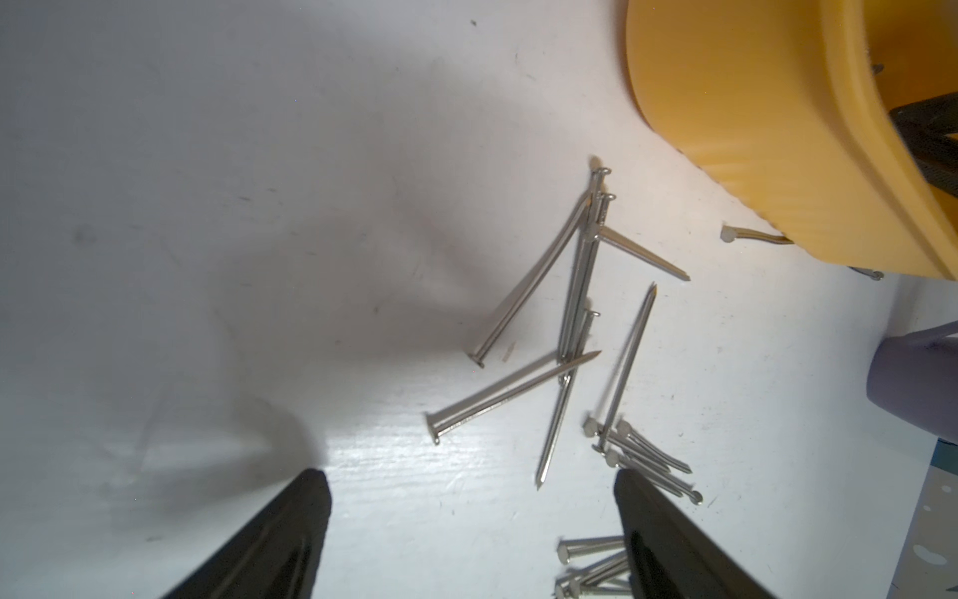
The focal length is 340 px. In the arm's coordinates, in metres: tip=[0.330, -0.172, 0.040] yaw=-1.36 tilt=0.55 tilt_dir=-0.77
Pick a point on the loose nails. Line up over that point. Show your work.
Loose nails: at (575, 312)
Spot straight below the gripper: (442, 436)
Error right in the picture ≈ 0.057 m
Error up in the picture ≈ 0.036 m
Picture right, in the arm's axes = (cos(yaw), sin(yaw)) = (cos(-1.36), sin(-1.36)) = (0.209, -0.978)
Picture up, in the arm's axes = (-sin(yaw), cos(yaw)) = (0.978, 0.209)
Move = error right × picture right + error up × picture up = 0.057 × (0.209, -0.978) + 0.036 × (0.978, 0.209) = (0.047, -0.048) m
Target = tip + move = (0.330, -0.172) + (0.047, -0.048) = (0.377, -0.220) m
Distance to move = √(0.047² + (-0.048)²) = 0.067 m
Lined up before the move (within 0.02 m)? 0.067 ≥ 0.02, so no
